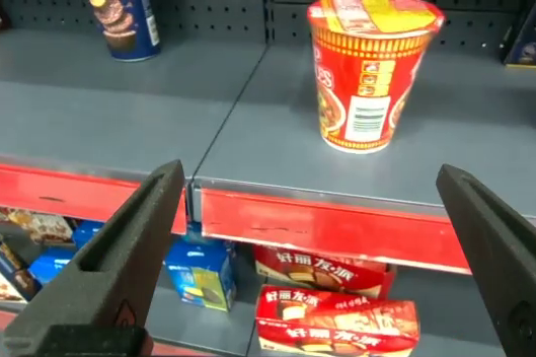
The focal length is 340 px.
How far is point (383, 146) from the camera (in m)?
0.301
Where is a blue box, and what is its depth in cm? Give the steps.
Position in the image: (197, 263)
Opposite edges: (168, 272), (233, 279)
Apparent size = √((233 − 168)² + (279 − 272)²) = 65 px
Actual size ≈ 11.1 cm
Distance = focal length × actual size / apparent size = 340 × 11.1 / 65 = 58.1 cm
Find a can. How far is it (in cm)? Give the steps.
Position in the image: (125, 16)
Opposite edges: (104, 34), (154, 17)
Apparent size = √((154 − 104)² + (34 − 17)²) = 53 px
Actual size ≈ 6.5 cm
Distance = focal length × actual size / apparent size = 340 × 6.5 / 53 = 41.7 cm
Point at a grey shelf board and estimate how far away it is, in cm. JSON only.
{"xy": [480, 104], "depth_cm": 35.4}
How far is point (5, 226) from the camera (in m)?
0.713
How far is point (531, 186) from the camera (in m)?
0.264
